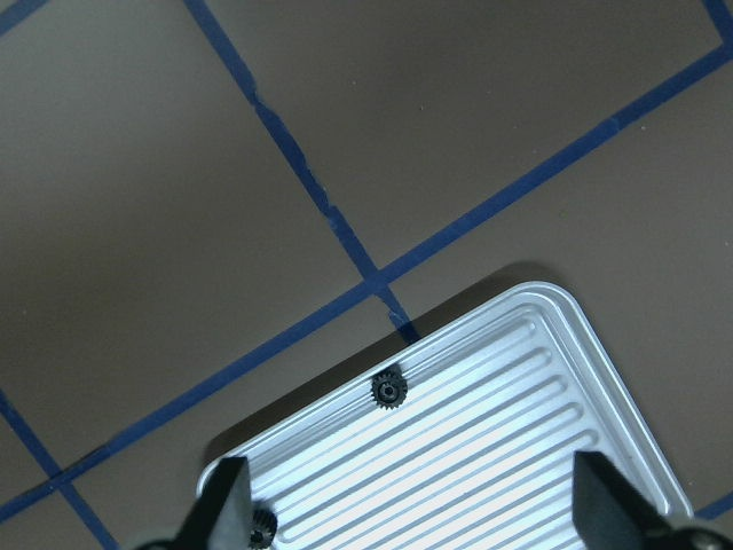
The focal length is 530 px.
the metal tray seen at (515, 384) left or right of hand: right
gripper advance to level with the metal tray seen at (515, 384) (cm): 16.1
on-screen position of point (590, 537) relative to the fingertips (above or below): below
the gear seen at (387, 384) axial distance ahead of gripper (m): 0.156
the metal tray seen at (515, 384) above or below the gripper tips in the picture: above
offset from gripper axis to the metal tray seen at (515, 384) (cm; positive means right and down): (7.7, 2.6)
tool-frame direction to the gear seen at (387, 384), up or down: down
